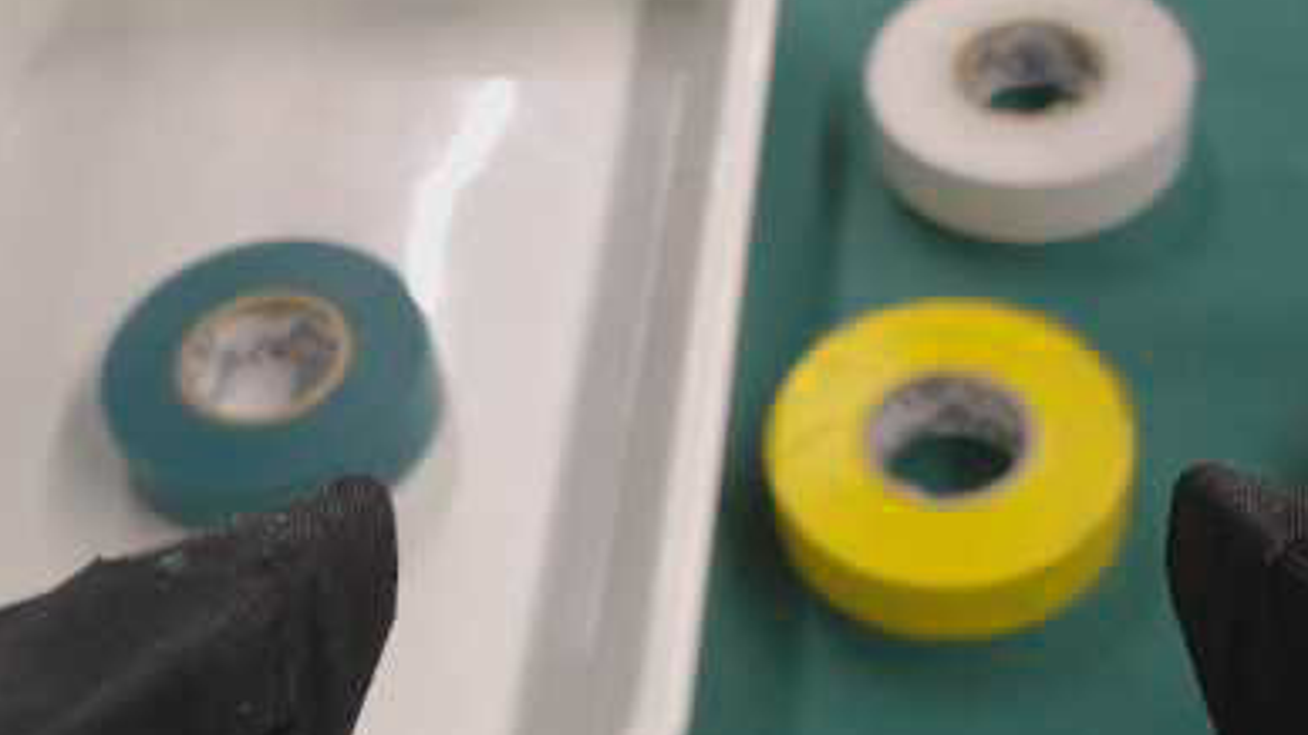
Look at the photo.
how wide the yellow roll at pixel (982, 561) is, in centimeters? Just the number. 7.3
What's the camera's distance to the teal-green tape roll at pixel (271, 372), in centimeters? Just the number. 46.9
